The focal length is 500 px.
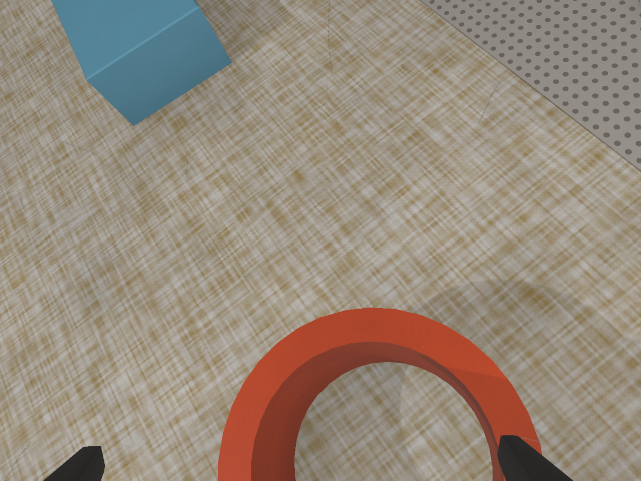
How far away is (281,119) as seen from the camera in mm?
266

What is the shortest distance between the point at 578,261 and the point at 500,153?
5.9 centimetres

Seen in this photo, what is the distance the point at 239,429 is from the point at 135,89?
194mm

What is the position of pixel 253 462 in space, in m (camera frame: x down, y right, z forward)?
(0.072, -0.021, 0.161)

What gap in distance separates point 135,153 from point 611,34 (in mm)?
1416

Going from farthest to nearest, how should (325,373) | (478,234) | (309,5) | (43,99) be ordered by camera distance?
(43,99), (309,5), (478,234), (325,373)

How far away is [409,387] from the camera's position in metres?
0.201

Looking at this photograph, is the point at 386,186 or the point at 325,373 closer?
the point at 325,373

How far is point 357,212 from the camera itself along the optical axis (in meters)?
0.235

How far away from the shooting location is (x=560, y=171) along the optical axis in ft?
0.717

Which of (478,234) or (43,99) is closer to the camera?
(478,234)

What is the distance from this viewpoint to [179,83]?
11.09 inches

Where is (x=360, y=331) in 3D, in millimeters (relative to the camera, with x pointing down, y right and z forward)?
(30, 13, 166)

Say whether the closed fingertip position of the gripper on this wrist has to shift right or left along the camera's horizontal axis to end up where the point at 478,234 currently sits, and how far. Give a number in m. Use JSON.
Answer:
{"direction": "right", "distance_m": 0.072}

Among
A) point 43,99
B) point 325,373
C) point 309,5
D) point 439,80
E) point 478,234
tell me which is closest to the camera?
point 325,373

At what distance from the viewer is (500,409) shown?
147 mm

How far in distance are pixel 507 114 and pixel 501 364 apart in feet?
0.379

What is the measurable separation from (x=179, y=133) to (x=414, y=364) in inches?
7.03

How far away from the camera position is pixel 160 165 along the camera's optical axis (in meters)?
0.275

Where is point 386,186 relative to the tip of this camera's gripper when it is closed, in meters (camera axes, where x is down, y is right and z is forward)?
(-0.072, 0.035, 0.125)

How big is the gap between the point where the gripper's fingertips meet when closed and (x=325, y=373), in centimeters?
8.2

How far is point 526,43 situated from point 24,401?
144.5 centimetres

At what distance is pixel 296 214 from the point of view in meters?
0.243

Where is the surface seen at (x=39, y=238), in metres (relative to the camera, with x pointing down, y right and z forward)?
(-0.001, -0.156, 0.277)

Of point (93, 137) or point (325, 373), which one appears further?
point (93, 137)

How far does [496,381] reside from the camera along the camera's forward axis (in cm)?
15.0
